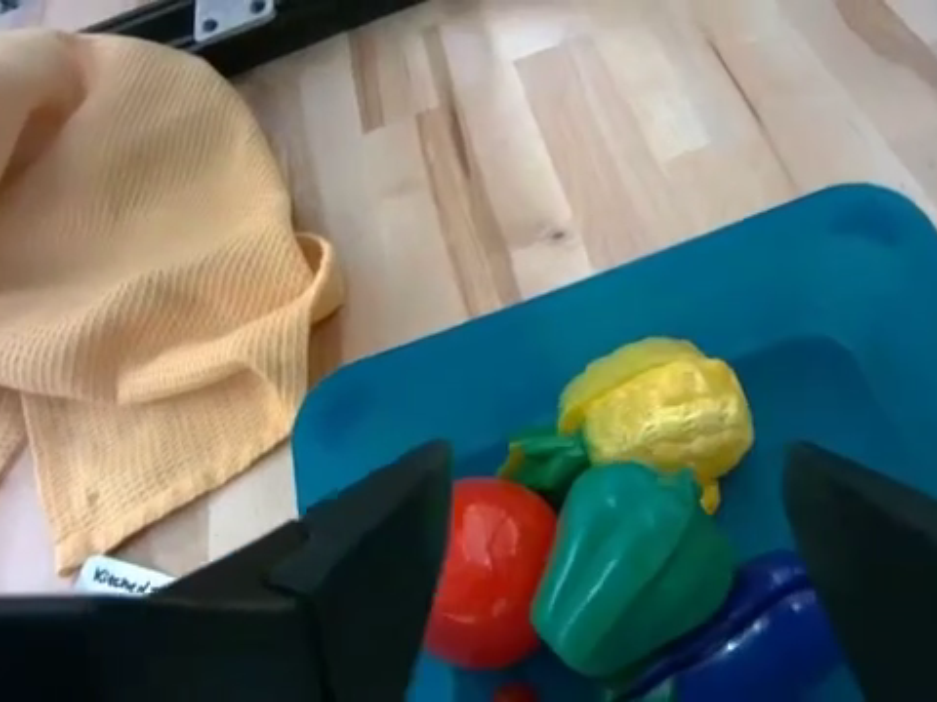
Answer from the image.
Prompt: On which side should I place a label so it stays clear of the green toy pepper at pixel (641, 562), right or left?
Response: left

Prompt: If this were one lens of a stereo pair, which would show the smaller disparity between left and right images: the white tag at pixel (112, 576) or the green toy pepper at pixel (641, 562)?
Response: the white tag

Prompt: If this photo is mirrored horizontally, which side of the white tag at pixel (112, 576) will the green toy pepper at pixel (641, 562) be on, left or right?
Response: left

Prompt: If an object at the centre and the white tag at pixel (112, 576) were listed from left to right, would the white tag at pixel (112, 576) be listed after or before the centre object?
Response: before

